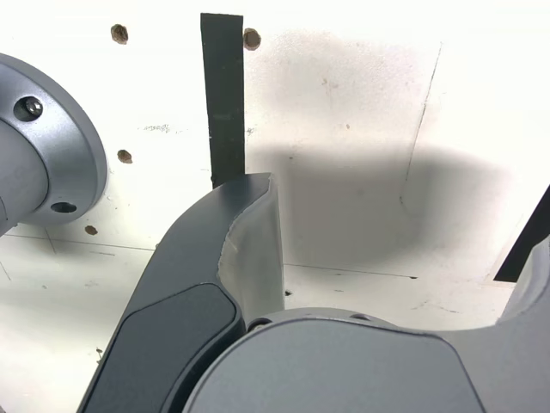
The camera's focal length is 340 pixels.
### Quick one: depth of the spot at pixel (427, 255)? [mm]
219 millimetres

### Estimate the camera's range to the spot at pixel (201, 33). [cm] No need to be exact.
16 centimetres

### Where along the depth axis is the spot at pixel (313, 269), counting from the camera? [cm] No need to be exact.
24 centimetres

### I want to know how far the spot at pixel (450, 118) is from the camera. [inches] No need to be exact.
7 inches

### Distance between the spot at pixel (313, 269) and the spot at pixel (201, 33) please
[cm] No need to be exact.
16 centimetres

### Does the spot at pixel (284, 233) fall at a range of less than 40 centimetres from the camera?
yep

